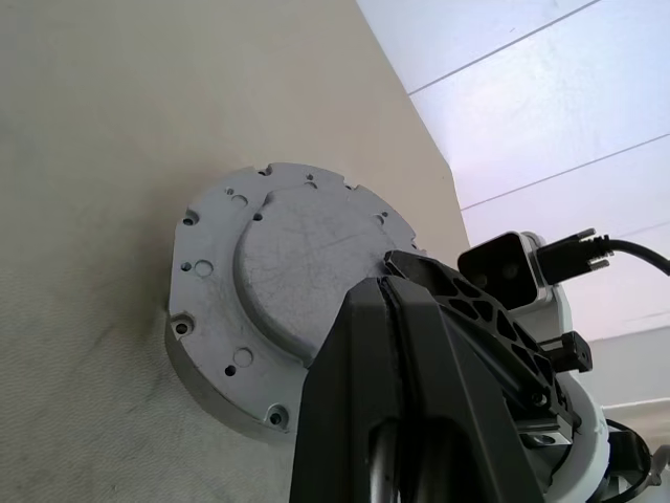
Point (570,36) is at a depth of sixty centimetres.
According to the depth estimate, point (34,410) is nine centimetres from the camera.
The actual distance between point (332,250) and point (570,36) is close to sixty-seven centimetres.
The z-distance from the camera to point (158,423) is twelve centimetres.
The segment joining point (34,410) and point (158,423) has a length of four centimetres.
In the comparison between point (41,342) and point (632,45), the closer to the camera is point (41,342).
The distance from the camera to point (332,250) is thirteen centimetres.
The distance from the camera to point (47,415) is ten centimetres.
